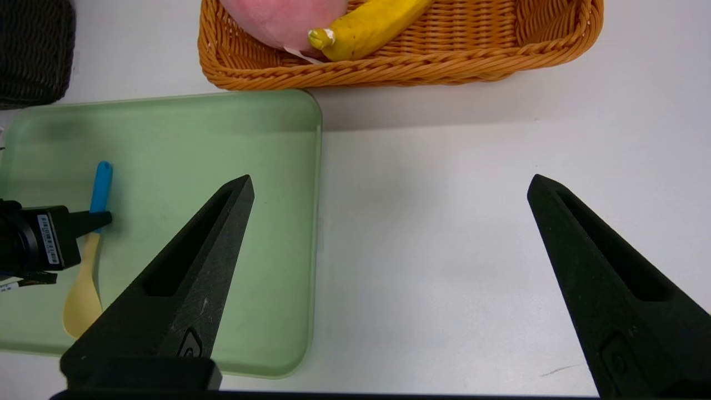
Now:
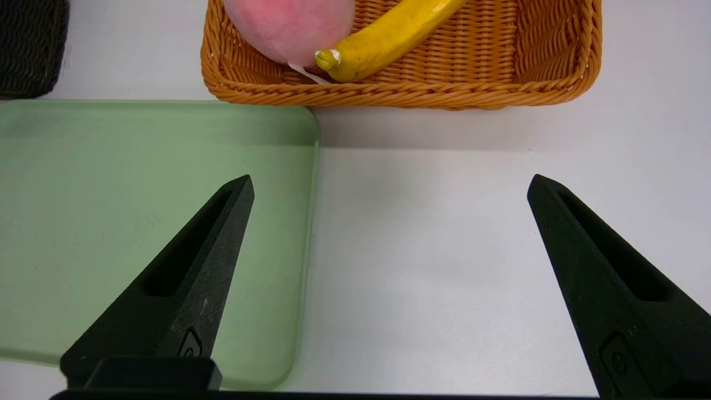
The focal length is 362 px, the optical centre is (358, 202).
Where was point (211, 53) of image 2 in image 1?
[208, 43]
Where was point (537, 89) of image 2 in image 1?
[537, 50]
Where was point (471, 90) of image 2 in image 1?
[467, 57]
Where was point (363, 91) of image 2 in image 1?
[358, 67]
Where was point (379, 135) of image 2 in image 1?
[380, 116]
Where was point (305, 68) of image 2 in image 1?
[302, 51]
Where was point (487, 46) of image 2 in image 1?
[486, 16]
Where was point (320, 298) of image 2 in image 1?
[331, 281]
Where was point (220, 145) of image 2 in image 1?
[225, 136]
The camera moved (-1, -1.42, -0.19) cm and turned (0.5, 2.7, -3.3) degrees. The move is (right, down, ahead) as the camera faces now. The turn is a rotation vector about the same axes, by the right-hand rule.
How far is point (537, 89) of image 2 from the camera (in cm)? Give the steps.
Match in image 1: (537, 50)
Lens distortion: small
With the camera's turn undone = (537, 50) rotated by (-0.5, -2.7, 3.3) degrees = (524, 67)
Shift in y = 67 - 89 = -22 px
Pixels from centre = 67 - 202 = -135 px
Depth = (focal length * move down - pixels from centre * move ahead) / shift = (362 * (-1.42) - (-135) * (-0.19)) / (-22) = (-514.04 - 25.65) / (-22) = -539.69 / (-22) = 24.5 cm
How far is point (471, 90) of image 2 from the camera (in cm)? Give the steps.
Match in image 1: (467, 57)
Lens distortion: small
With the camera's turn undone = (467, 57) rotated by (-0.5, -2.7, 3.3) degrees = (456, 68)
Shift in y = 68 - 90 = -22 px
Pixels from centre = 68 - 202 = -134 px
Depth = (focal length * move down - pixels from centre * move ahead) / shift = (362 * (-1.42) - (-134) * (-0.19)) / (-22) = (-514.04 - 25.46) / (-22) = -539.5 / (-22) = 24.5 cm
